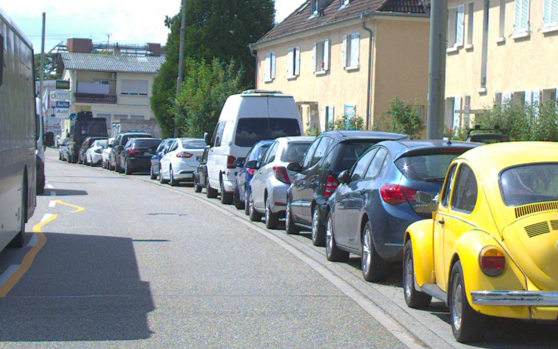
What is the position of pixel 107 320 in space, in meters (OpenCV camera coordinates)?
(-1.43, 1.21, 13.69)

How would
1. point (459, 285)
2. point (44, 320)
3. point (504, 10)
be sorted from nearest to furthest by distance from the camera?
point (459, 285), point (44, 320), point (504, 10)

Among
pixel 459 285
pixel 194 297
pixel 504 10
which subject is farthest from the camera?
pixel 504 10

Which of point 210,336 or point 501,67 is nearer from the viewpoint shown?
point 210,336

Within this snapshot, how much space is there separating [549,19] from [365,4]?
26561 millimetres

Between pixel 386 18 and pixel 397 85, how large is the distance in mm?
2667

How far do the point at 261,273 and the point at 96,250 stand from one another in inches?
153

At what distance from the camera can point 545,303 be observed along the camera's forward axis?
1131cm

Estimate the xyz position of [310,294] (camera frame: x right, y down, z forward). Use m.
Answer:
(0.31, 1.16, 16.04)

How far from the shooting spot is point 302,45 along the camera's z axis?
79304 millimetres

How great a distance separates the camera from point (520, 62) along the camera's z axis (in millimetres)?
47275

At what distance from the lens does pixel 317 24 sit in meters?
78.1

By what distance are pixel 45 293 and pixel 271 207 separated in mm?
12489

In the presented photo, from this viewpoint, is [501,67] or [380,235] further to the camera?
[501,67]

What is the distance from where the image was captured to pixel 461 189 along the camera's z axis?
1364 cm

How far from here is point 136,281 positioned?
1723 centimetres

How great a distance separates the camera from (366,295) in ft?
53.1

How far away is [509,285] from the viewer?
11615 millimetres

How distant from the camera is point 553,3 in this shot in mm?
44361

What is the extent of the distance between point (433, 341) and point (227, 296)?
142 inches

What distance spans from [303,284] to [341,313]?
2745 mm

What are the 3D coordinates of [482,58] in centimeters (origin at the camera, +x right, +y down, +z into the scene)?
(640, -363, 5168)

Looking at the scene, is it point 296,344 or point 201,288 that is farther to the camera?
point 201,288
